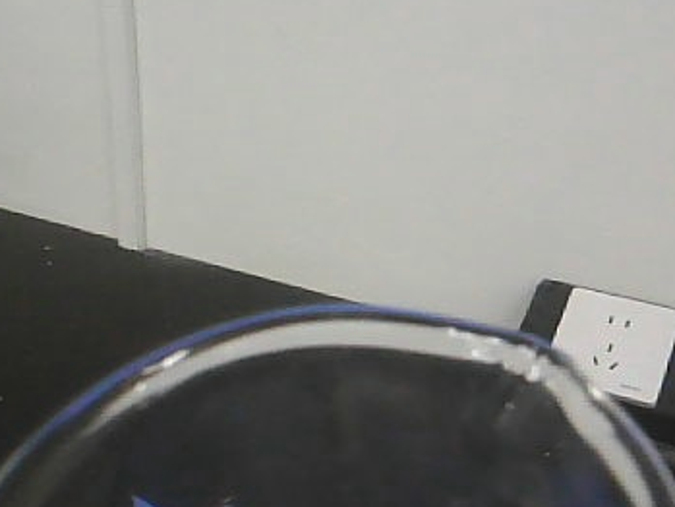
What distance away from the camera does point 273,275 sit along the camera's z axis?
95.5 centimetres

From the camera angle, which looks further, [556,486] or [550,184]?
[550,184]

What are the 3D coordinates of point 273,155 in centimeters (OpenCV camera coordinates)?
(-6.0, -9.3, 90.8)

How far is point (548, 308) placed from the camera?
0.79 metres

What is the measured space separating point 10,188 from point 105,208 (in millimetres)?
135

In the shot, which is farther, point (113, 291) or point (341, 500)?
point (113, 291)

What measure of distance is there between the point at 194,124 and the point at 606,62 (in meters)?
0.40

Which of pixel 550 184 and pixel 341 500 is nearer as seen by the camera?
pixel 341 500

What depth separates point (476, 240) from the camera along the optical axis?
0.84 m

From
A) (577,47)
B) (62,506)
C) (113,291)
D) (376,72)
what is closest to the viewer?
(62,506)

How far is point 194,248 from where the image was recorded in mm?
991

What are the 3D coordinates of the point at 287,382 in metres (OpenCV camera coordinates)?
(-0.005, 0.014, 0.104)

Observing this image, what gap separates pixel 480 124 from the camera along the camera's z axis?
802 millimetres

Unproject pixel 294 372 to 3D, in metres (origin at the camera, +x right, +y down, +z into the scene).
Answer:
(-0.005, 0.013, 0.104)

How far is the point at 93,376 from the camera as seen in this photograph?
0.76m

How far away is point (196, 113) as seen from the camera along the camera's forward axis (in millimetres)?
933

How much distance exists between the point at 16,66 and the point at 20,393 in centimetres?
43.0

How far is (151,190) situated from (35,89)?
168mm

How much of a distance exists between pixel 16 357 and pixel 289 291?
26.4 cm

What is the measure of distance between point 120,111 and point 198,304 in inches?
8.96

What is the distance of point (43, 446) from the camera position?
3.73 inches

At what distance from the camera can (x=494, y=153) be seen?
0.80 m

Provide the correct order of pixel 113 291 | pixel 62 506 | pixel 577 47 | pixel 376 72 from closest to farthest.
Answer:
1. pixel 62 506
2. pixel 577 47
3. pixel 376 72
4. pixel 113 291
